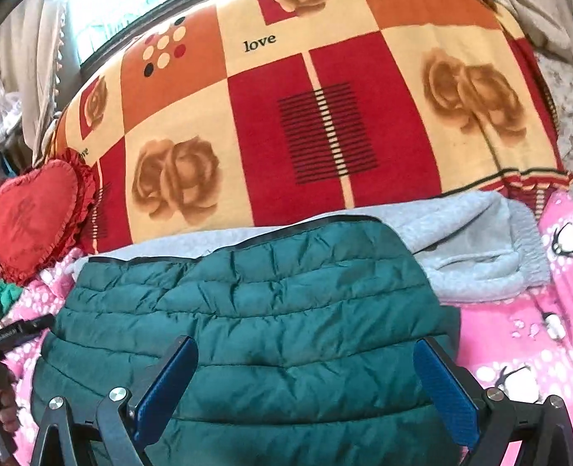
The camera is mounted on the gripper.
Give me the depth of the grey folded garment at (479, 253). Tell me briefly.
24.7 cm.
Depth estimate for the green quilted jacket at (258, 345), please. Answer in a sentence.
The green quilted jacket at (258, 345) sits about 16.1 cm away.
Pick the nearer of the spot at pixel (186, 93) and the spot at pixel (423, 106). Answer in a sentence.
The spot at pixel (423, 106) is closer to the camera.
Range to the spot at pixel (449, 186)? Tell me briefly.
Roughly 30.9 cm from the viewpoint.
